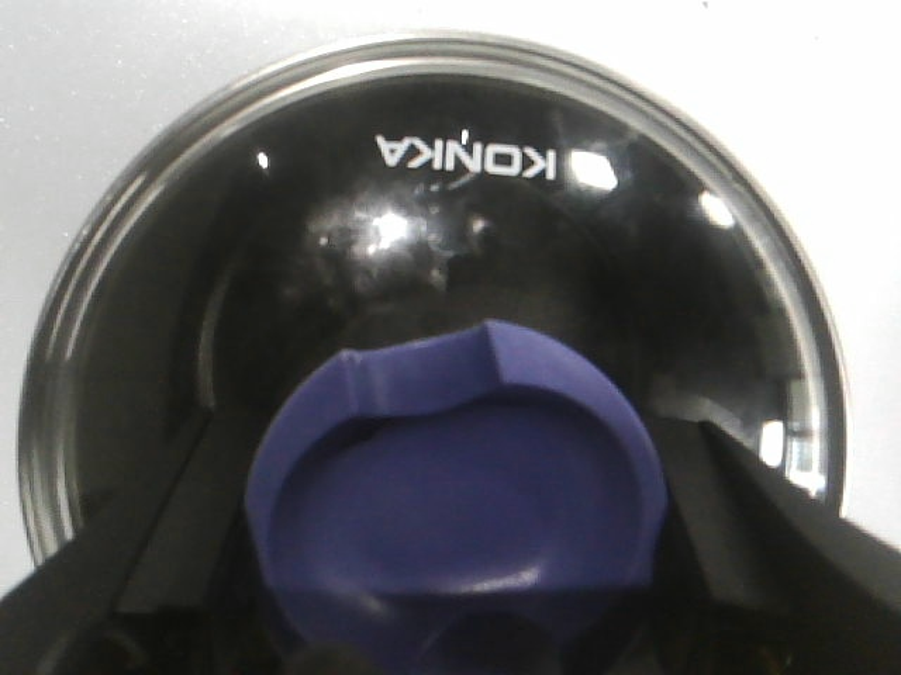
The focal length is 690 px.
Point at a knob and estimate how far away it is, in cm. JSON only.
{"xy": [451, 478], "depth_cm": 9.1}
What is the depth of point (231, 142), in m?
0.147
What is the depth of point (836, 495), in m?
0.146
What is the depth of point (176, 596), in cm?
7.4
